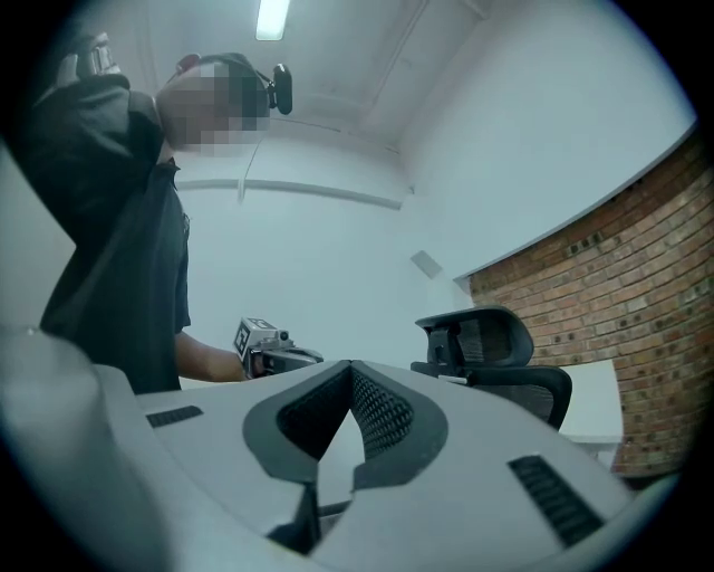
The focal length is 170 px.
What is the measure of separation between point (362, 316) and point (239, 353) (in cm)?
78.6

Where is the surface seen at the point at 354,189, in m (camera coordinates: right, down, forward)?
(-0.016, -0.754, 1.283)

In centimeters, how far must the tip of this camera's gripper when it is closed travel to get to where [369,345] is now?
92.9

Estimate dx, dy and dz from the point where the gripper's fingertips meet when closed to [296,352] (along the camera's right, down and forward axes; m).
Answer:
(-0.105, 0.080, 0.185)

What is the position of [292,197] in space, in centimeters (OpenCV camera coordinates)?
(-46.2, -61.5, 111.7)

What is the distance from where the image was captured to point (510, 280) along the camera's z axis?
32.88 inches

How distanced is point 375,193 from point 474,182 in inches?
30.52

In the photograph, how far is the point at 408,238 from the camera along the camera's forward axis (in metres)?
1.34

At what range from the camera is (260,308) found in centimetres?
84.0

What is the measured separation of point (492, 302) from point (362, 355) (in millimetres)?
932

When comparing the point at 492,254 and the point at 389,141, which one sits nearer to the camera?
the point at 492,254

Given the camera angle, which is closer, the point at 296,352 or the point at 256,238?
the point at 296,352

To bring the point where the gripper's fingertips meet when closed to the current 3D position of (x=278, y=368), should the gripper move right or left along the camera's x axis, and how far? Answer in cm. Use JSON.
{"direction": "left", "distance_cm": 11.9}

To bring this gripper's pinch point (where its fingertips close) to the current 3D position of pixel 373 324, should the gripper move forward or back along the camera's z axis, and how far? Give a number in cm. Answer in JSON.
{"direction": "forward", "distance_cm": 90.9}

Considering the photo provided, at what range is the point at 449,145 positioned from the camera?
105.2 centimetres

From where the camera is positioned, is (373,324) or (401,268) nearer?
(373,324)

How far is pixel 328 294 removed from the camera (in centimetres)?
99.0

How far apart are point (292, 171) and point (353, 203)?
55.3cm

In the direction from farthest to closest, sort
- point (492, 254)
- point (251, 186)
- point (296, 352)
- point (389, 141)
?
point (389, 141) → point (251, 186) → point (492, 254) → point (296, 352)

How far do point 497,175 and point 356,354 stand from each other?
1.40m

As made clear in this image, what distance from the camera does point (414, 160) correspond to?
1.45 metres

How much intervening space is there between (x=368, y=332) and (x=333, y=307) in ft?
0.86

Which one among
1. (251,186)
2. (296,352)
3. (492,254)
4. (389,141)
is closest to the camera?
(296,352)

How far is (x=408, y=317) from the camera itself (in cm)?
111.0

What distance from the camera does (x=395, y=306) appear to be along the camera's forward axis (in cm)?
110.0

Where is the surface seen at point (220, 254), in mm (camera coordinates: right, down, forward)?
(-812, -162, 844)

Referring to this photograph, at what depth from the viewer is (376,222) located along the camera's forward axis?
4.234 ft
